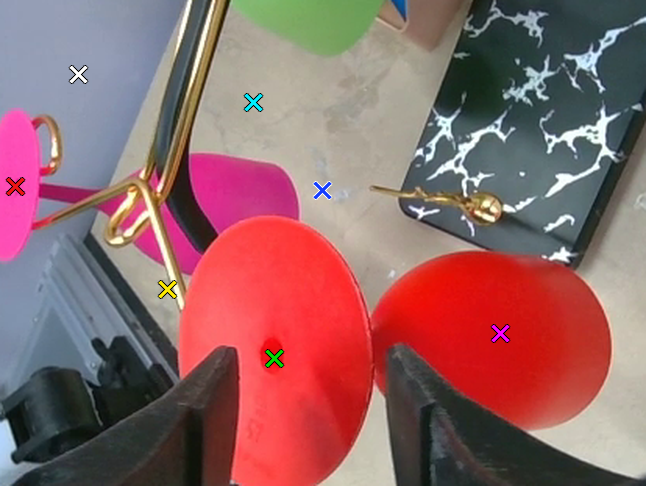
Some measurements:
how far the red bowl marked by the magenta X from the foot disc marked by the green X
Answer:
0.091 meters.
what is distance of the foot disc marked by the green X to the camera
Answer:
0.166 meters.
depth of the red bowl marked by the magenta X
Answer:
0.215 meters.
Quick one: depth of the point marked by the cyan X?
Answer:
0.614 meters.
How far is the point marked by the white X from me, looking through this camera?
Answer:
0.716 meters.
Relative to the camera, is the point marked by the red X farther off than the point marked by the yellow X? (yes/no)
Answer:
No.
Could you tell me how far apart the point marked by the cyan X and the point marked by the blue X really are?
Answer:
0.133 meters.
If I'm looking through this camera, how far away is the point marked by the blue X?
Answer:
0.546 meters.
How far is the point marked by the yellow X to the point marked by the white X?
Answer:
0.273 meters.
